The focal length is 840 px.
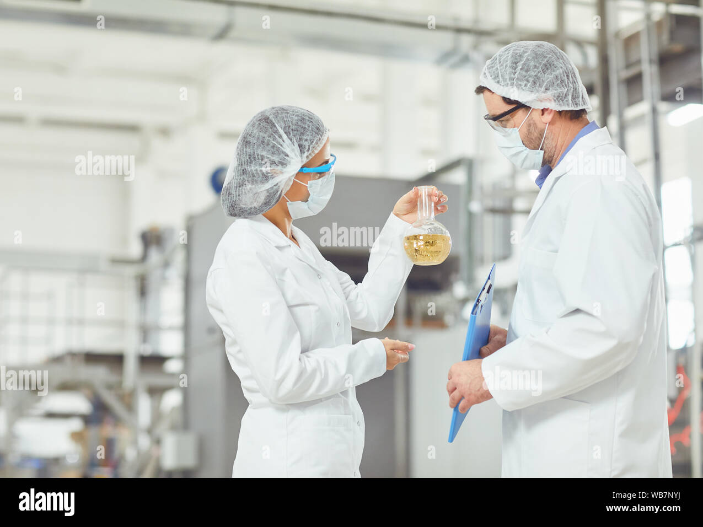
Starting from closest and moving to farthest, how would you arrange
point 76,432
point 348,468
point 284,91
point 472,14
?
point 348,468 < point 472,14 < point 284,91 < point 76,432

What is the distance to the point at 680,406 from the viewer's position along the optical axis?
14.9 feet

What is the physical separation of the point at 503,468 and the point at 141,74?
10.7m

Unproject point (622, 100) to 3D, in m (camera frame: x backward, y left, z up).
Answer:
(-4.79, -1.54, 0.93)

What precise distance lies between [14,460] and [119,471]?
4.42m

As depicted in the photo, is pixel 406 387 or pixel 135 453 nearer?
pixel 406 387

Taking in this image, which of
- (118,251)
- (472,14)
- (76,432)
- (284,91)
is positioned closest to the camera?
(472,14)

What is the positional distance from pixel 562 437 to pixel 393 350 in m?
0.39

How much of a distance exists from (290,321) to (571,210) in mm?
614

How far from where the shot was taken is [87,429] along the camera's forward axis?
10016 millimetres

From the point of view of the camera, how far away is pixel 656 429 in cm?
174

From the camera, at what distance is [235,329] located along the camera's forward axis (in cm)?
166

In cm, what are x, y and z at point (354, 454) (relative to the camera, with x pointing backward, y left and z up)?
(-177, -1, -40)

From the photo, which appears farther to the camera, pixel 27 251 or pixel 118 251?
pixel 118 251

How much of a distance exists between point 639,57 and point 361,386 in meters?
2.47

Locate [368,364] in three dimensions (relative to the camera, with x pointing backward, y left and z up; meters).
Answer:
(-1.71, -0.03, -0.20)

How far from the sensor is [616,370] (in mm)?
1652

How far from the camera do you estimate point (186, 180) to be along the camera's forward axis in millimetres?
12869

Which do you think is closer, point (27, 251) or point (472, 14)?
point (472, 14)

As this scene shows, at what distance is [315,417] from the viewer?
5.63 feet

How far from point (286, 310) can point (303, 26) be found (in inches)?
171

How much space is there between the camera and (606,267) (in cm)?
163

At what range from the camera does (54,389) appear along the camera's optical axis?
25.2 feet
